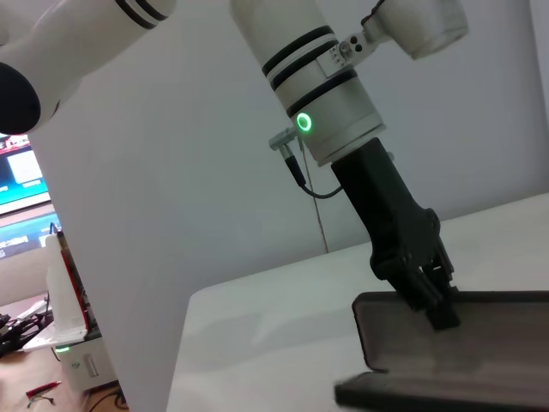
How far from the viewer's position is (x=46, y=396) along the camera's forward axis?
210.9 centimetres

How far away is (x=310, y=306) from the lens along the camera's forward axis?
0.640 metres

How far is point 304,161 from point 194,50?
0.731 ft

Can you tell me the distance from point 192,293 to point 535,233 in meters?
0.497

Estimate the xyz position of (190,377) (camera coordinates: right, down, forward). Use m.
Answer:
(-0.094, 0.176, 0.543)

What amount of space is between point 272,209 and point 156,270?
202mm

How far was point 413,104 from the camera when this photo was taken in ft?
2.552

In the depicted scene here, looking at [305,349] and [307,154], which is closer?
[305,349]

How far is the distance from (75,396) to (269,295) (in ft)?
5.475

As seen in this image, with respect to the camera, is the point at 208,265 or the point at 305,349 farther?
the point at 208,265

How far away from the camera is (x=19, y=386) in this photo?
7.432ft

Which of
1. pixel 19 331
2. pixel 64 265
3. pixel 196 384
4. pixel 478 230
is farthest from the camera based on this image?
pixel 19 331

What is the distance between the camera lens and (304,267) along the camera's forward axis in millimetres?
774

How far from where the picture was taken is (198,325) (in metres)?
0.663

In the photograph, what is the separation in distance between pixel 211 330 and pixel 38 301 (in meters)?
3.000

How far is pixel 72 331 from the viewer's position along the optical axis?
6.654 ft

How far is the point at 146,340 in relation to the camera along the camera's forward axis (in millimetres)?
827

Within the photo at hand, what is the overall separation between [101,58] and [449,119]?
527 mm

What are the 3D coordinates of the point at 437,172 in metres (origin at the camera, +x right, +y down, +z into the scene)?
(0.243, -0.054, 0.808)

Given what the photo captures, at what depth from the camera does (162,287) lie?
2.647 ft

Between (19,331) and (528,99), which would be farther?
(19,331)

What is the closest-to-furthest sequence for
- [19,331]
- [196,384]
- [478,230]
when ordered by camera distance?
[196,384]
[478,230]
[19,331]

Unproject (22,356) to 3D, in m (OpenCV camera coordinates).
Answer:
(-1.270, 0.734, 2.589)
